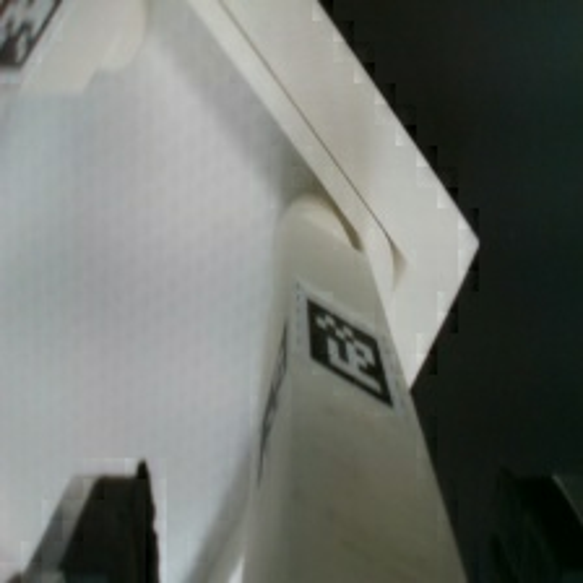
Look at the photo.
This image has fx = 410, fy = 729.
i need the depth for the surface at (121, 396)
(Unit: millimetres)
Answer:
194 millimetres, roughly.
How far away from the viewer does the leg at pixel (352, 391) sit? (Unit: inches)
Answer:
Estimated at 3.6 inches.
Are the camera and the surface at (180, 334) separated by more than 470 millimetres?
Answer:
No
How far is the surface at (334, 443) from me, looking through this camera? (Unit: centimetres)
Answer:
I'd say 7.6 centimetres.
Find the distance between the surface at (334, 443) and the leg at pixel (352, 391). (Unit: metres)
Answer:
roughly 0.016 metres
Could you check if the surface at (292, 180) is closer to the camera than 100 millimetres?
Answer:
No
